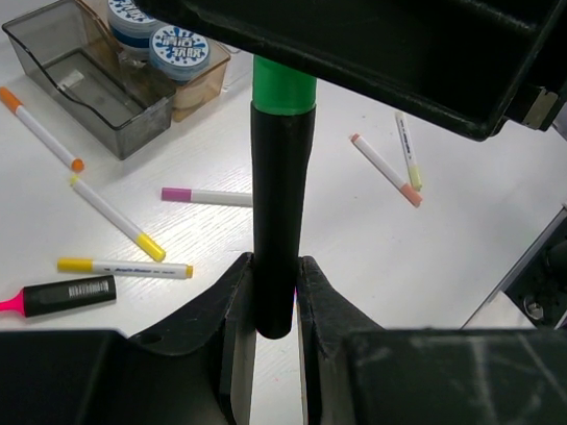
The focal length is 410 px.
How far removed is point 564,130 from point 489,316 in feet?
1.423

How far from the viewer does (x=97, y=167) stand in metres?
0.433

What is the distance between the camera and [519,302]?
0.499m

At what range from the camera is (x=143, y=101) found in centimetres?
47.5

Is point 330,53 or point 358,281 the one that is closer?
point 330,53

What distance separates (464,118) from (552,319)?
53.7 cm

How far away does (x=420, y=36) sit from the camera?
77mm

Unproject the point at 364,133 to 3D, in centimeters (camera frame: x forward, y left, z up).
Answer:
(55.2, -11.0, 10.7)

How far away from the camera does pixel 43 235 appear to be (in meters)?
0.389

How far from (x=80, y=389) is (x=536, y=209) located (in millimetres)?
670

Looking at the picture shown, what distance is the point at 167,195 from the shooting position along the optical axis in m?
0.435

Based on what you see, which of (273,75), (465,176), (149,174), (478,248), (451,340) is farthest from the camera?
(465,176)

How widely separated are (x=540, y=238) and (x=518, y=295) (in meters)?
0.110

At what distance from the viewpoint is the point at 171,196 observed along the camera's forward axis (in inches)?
17.16

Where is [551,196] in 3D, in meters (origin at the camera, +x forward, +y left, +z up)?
(0.602, -0.406, 0.025)

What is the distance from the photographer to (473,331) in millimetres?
35

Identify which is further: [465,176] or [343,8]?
[465,176]

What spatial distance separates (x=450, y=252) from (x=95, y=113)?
0.432 meters

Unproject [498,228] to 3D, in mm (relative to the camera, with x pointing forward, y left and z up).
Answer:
(546, -294, -22)

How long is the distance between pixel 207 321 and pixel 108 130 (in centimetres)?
37.8

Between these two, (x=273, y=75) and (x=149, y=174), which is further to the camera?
(x=149, y=174)

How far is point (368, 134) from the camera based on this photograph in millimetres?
554

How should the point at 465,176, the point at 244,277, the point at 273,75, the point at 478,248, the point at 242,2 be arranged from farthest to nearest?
the point at 465,176 > the point at 478,248 > the point at 244,277 > the point at 273,75 > the point at 242,2
